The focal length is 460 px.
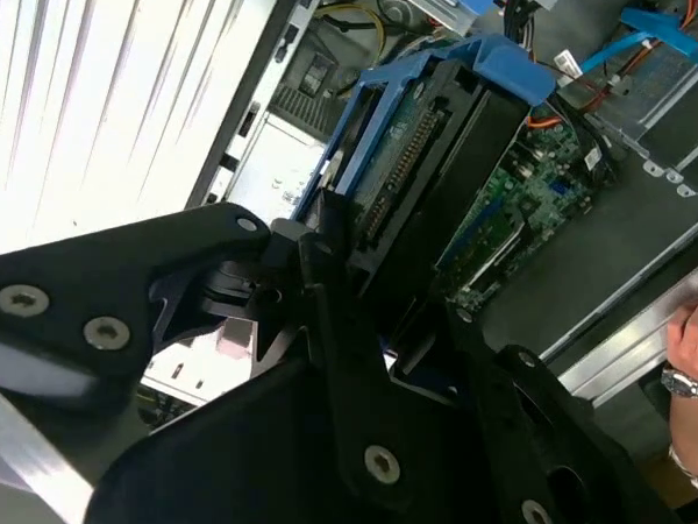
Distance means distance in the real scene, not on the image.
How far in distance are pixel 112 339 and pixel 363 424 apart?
0.127 feet

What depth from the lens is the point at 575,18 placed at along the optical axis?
41.9cm

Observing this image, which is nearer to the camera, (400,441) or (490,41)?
(400,441)

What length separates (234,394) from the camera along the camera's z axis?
0.234 feet

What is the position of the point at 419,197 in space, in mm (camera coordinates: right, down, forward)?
(17, -16, 114)

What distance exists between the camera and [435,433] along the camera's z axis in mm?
81

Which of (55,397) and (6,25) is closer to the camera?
(55,397)

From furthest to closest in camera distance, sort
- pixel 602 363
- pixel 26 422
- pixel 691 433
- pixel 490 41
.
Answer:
pixel 691 433
pixel 602 363
pixel 490 41
pixel 26 422

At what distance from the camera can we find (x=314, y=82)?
442 mm

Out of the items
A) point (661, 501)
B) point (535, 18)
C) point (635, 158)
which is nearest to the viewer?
point (661, 501)

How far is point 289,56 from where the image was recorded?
28.8cm

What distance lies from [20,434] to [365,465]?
4.7cm

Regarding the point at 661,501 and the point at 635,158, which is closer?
the point at 661,501

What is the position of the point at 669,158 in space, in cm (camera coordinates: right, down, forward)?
(23.3, -7.5, 33.6)

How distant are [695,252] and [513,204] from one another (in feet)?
0.542

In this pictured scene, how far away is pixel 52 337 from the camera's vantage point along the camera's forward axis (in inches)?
2.43

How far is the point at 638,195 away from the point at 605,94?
0.343 ft

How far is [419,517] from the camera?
0.064 m

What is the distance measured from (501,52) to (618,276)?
35.1 cm

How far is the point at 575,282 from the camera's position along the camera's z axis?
44.1cm

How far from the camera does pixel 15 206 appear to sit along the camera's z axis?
0.550 metres

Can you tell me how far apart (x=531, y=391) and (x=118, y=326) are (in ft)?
0.290

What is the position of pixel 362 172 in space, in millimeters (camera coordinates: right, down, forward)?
(4, -30, 154)
